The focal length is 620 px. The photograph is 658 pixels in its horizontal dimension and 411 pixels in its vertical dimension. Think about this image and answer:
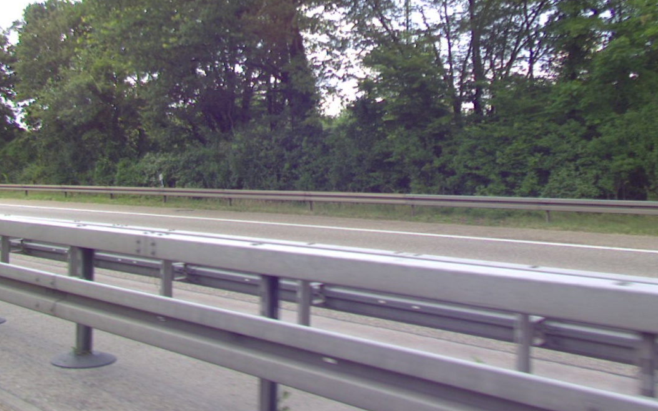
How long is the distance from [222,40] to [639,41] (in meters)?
17.8

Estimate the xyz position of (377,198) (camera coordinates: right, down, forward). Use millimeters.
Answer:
(1804, -254, 23441)

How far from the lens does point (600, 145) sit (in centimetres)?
1778

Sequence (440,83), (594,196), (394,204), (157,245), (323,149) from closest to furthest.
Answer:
(157,245) < (594,196) < (394,204) < (440,83) < (323,149)

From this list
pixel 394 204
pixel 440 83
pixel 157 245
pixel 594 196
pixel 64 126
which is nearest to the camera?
pixel 157 245

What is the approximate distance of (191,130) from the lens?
33694mm

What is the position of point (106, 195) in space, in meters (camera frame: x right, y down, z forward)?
(-10.36, -0.43, 28.59)

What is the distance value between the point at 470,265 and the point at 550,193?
832 centimetres

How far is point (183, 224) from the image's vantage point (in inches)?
801

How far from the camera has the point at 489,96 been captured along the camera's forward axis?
80.2 ft

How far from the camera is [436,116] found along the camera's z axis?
2191 centimetres

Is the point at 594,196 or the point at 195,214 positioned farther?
the point at 195,214

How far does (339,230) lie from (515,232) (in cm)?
470

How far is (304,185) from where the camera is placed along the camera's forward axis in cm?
2400

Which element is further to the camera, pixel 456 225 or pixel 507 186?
pixel 507 186

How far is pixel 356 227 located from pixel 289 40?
9972mm

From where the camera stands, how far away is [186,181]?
29.2 m

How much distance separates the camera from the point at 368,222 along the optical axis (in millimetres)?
19278

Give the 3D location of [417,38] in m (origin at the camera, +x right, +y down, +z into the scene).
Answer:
(3.89, -7.15, 27.11)

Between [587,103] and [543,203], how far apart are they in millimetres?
3889

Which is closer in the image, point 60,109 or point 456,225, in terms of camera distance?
point 456,225

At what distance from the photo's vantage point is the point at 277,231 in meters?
17.7

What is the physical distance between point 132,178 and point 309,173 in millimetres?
11535
